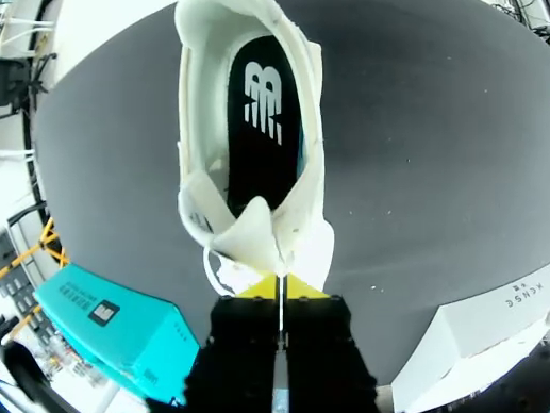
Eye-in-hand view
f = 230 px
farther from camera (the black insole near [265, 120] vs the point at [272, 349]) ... black insole near [265, 120]
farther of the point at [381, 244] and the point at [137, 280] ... point at [137, 280]
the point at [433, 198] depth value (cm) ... 18.6
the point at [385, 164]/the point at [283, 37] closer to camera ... point at [283, 37]
